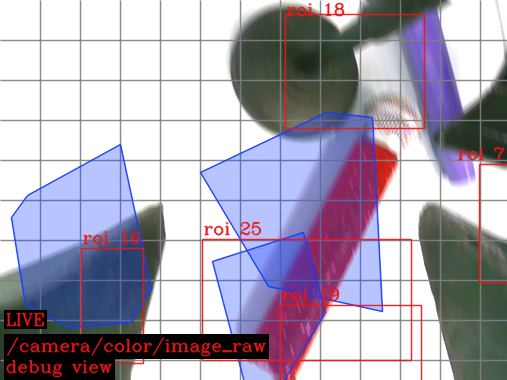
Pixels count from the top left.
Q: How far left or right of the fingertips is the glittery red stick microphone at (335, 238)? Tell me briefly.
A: For the glittery red stick microphone at (335, 238): 0.031 m right.
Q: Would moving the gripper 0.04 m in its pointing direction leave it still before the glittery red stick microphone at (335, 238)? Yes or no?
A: Yes
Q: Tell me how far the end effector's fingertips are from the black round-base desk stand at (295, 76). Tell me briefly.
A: 0.204 m, roughly.
